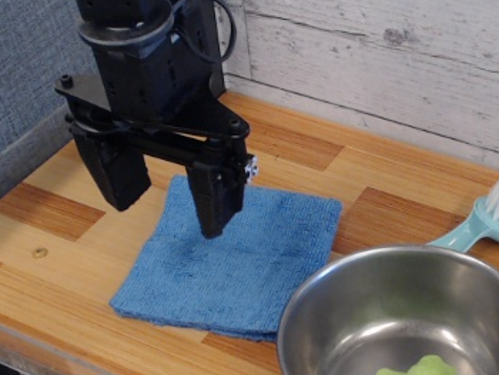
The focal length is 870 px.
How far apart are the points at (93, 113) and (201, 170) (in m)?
0.067
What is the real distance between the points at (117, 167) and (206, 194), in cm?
6.1
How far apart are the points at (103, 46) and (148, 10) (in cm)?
2.4
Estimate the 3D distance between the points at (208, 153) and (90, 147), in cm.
6.4
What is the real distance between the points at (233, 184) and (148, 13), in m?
0.098
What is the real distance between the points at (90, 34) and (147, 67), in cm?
2.6
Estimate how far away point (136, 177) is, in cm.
45.0
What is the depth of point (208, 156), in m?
0.394
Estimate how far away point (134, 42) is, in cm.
35.4
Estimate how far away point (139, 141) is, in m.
0.412
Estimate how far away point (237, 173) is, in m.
0.398
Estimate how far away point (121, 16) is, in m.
0.354
